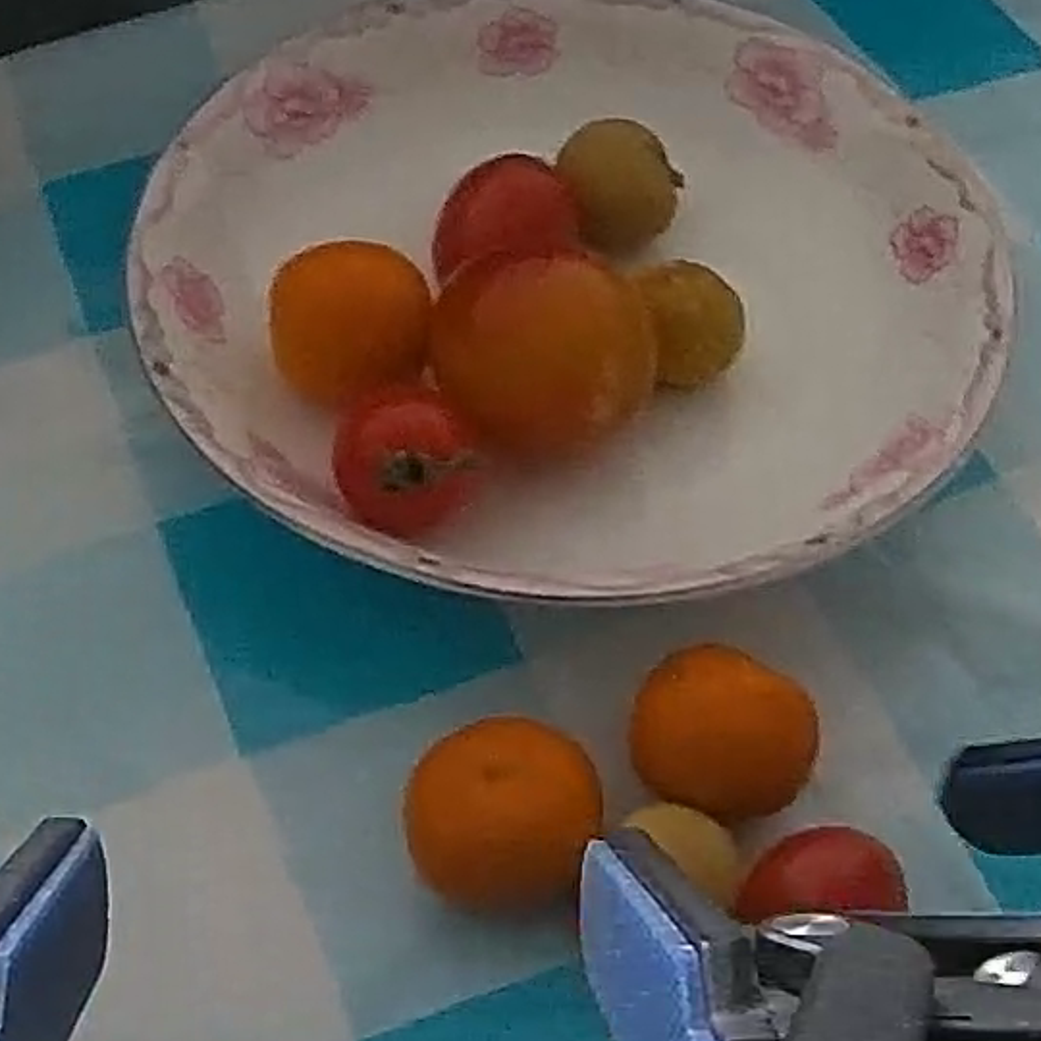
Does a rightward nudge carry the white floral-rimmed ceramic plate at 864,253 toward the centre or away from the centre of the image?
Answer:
Away from the centre
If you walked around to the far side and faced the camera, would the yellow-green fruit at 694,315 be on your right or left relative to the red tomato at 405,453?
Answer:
Left
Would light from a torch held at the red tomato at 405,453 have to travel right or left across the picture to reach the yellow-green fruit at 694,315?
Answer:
Right
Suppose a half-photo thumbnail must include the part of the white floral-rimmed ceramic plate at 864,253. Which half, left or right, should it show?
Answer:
Right
